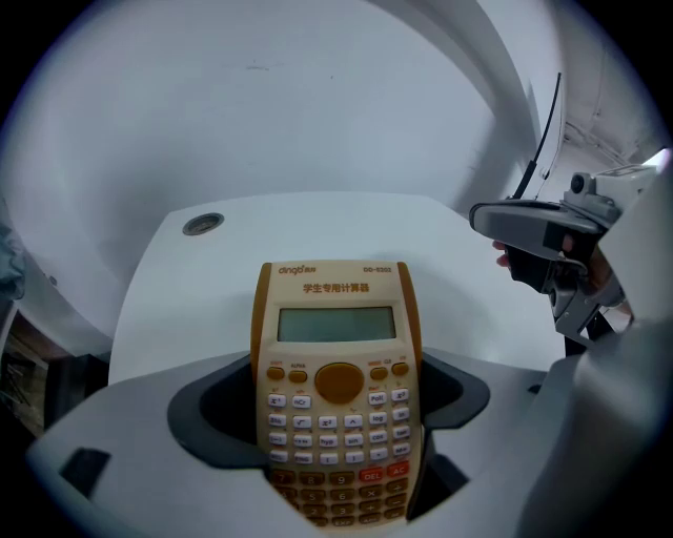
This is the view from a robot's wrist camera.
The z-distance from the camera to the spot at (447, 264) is 236 millimetres.
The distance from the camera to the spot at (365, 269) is 86 millimetres.
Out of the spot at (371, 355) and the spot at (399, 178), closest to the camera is the spot at (371, 355).
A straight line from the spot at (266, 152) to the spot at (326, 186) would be 199 millimetres long.
